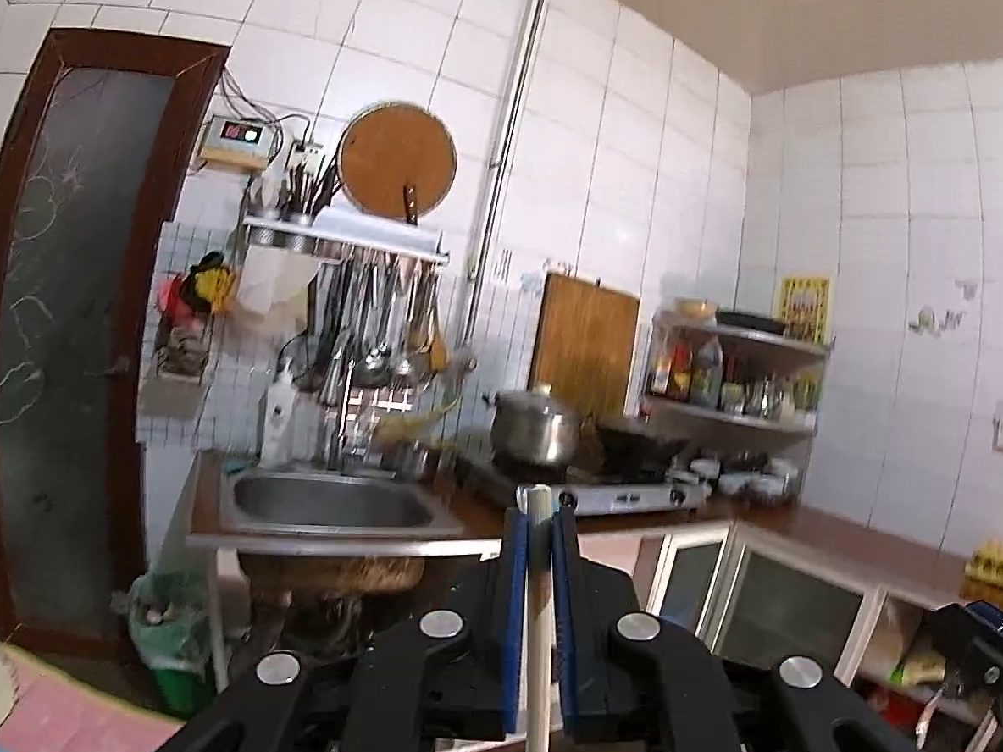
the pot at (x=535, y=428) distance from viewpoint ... 1.4 meters
